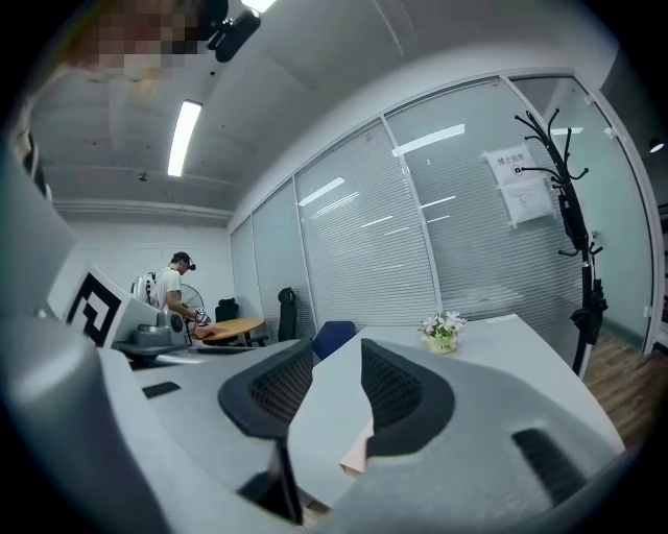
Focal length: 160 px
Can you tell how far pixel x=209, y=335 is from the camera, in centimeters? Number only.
141.6
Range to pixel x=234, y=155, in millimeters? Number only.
2237
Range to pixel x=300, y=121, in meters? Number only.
1.546
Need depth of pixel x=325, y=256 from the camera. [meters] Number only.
1.349
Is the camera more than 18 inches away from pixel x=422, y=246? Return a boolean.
True
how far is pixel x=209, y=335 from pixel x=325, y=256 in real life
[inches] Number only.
64.2
